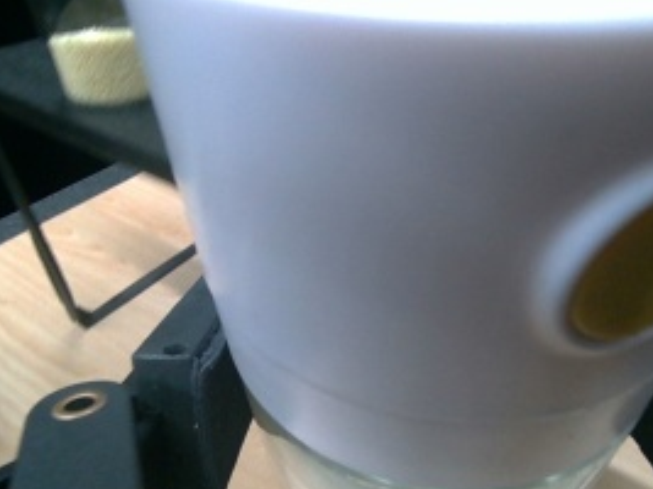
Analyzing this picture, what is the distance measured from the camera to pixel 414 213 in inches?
1.59

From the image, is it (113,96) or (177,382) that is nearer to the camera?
(177,382)

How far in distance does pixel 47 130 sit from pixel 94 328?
204 millimetres

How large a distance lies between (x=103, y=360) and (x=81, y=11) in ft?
0.862

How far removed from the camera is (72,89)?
0.296m

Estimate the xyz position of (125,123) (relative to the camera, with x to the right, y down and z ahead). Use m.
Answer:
(-0.099, -0.060, 0.275)

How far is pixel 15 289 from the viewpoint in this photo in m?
0.500

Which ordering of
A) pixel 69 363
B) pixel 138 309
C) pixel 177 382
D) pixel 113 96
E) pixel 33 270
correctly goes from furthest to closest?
pixel 33 270
pixel 138 309
pixel 69 363
pixel 113 96
pixel 177 382

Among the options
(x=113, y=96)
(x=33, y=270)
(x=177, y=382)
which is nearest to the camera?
(x=177, y=382)

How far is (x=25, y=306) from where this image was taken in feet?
1.580

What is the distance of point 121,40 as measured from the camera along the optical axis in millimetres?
275

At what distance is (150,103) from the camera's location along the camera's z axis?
0.290 metres

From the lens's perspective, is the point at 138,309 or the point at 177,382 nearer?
the point at 177,382

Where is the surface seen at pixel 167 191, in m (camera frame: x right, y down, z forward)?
(-0.179, -0.060, 0.626)

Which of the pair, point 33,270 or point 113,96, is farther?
point 33,270

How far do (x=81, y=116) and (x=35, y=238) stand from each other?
0.159 m

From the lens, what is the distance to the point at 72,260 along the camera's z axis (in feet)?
1.743

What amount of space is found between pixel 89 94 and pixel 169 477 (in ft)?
0.873

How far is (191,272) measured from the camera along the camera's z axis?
508 mm

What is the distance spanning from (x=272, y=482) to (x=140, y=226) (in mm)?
333

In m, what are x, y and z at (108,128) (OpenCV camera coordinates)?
(-0.106, -0.057, 0.272)

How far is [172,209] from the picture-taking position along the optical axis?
1.959ft

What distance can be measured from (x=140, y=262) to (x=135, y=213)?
0.291 ft
